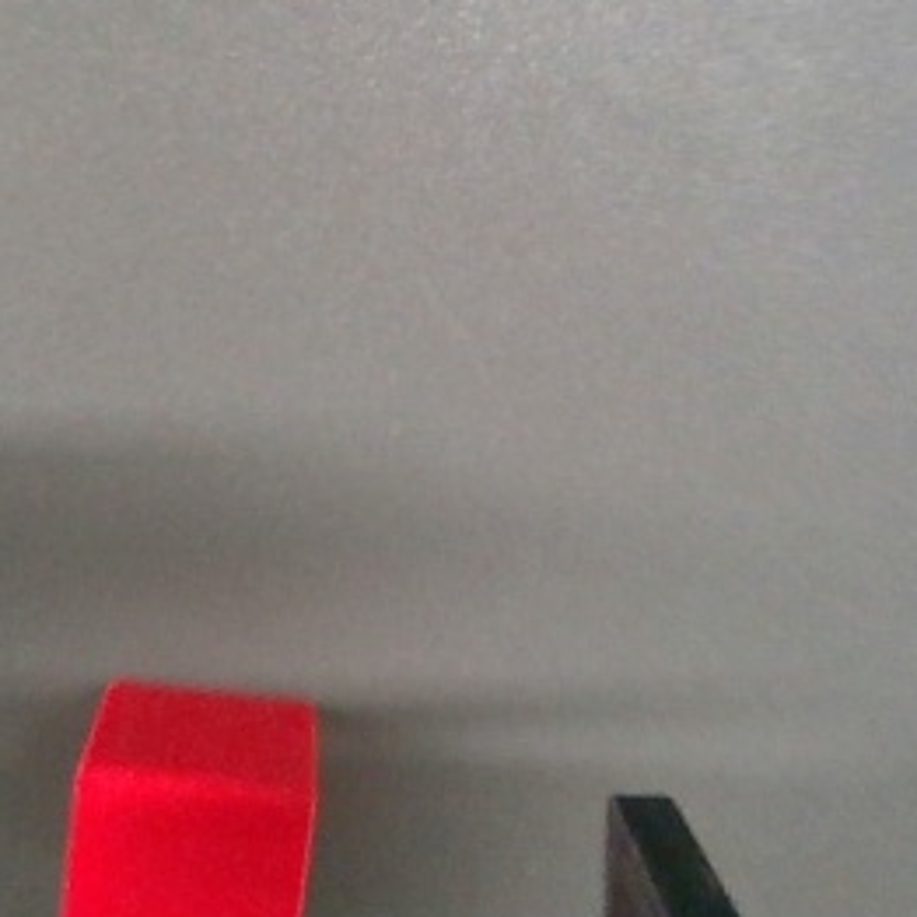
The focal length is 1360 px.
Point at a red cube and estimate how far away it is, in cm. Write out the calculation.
Position in the image: (194, 785)
Endpoints: (73, 833), (309, 859)
Size in the image = sqrt((309 - 73)^2 + (859 - 833)^2) = 237 px
Actual size: about 3.4 cm
Distance from the camera = focal length * actual size / size in the image = 1360 * 3.4 / 237 = 19.5 cm
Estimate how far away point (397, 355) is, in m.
0.225
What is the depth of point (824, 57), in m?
0.219
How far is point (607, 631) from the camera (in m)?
0.231
